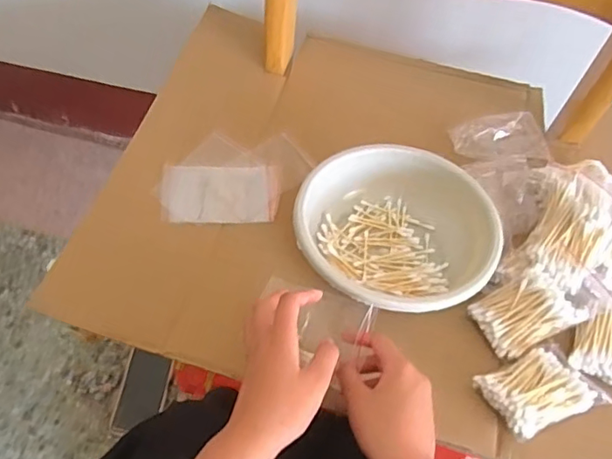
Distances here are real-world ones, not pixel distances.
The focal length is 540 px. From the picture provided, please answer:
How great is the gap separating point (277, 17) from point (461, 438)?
0.51m

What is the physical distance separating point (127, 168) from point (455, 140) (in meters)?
0.39

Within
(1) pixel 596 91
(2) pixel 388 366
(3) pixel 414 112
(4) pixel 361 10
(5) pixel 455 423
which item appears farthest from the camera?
(4) pixel 361 10

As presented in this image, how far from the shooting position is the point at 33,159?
1.21 metres

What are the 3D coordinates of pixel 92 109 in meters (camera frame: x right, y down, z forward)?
(-0.509, -0.285, 1.254)

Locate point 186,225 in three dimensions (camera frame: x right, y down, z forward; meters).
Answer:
(-0.134, -0.004, 0.593)

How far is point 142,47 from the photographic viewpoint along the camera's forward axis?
119.8 centimetres

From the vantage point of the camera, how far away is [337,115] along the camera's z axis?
721 mm

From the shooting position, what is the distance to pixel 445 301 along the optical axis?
1.605 feet

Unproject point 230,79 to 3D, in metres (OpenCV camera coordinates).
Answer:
(-0.100, -0.194, 0.704)

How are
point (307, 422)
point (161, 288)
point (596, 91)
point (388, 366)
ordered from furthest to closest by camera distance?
point (596, 91) → point (161, 288) → point (388, 366) → point (307, 422)

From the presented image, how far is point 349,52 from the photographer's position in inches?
31.36

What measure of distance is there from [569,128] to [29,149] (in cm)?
110.9

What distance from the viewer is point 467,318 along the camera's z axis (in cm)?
53.8

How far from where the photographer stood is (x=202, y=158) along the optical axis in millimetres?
640

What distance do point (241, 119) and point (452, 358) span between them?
0.37m

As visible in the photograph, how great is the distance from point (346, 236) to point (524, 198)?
0.21 m

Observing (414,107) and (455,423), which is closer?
(455,423)

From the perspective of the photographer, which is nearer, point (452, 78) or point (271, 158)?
point (271, 158)

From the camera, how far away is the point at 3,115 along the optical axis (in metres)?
1.27

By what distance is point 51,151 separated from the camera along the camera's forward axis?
122.3 cm

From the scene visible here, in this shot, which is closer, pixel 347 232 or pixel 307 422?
pixel 307 422

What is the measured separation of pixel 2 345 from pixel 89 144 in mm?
511
